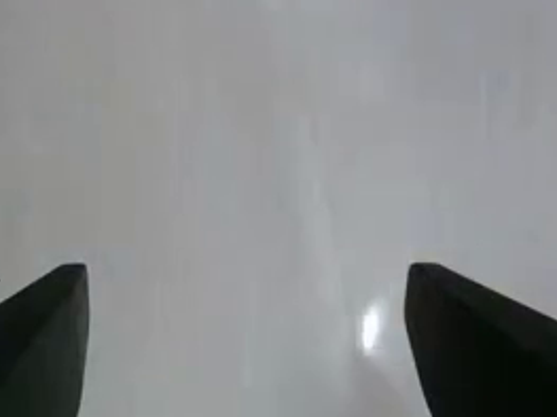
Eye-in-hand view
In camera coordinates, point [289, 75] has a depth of 26 centimetres.
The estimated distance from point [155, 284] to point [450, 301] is 17 centimetres.
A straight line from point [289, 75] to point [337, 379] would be 11 centimetres long.
